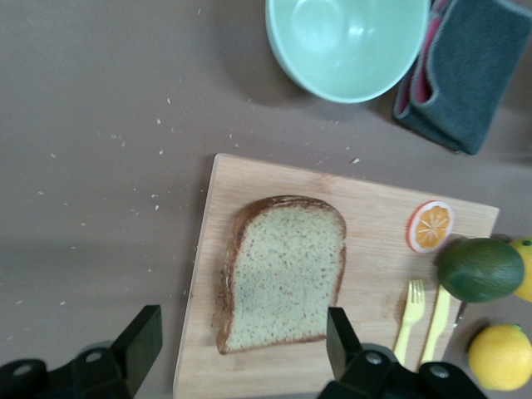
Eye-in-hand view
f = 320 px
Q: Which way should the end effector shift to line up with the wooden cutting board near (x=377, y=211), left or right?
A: Right
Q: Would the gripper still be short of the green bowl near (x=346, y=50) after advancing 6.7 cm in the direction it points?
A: Yes
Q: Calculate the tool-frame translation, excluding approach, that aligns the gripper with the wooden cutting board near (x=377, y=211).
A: Right: 0.119 m; up: 0.032 m
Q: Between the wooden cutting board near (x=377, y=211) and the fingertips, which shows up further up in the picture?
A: The wooden cutting board near (x=377, y=211)
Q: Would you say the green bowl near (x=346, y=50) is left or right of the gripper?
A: Right
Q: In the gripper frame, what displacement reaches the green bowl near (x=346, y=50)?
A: Right: 0.074 m; up: 0.168 m; forward: 0.110 m
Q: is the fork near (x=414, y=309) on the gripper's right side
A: Yes
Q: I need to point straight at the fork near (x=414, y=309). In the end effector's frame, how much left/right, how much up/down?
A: Right: 0.172 m; down: 0.080 m
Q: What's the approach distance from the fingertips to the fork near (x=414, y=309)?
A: About 0.174 m
